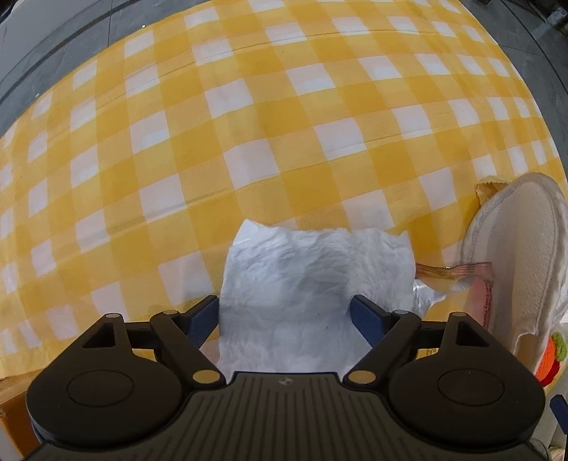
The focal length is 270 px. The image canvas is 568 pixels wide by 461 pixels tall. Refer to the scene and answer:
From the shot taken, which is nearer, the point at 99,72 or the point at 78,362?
the point at 78,362

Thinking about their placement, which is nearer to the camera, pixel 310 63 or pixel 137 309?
pixel 137 309

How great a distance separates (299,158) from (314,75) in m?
0.099

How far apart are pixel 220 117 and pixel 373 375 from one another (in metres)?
0.239

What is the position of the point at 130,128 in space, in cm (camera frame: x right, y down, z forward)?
(-16.1, -11.3, 22.5)

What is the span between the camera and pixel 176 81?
0.231 metres

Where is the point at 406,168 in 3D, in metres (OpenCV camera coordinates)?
(0.114, -0.064, 0.226)

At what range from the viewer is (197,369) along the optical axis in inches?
2.61

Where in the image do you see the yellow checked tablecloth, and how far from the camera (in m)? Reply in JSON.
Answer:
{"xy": [213, 142], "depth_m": 0.225}

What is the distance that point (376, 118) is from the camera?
230 millimetres

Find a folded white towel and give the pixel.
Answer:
[302, 284]

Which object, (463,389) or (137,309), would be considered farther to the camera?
(137,309)

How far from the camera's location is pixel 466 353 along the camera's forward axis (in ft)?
0.205

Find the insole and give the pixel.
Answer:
(522, 262)

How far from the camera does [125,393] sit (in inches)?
1.92

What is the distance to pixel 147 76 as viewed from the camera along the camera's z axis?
231mm

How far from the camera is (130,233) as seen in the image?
216mm

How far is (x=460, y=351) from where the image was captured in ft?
0.209

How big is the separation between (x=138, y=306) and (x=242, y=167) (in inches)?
6.23
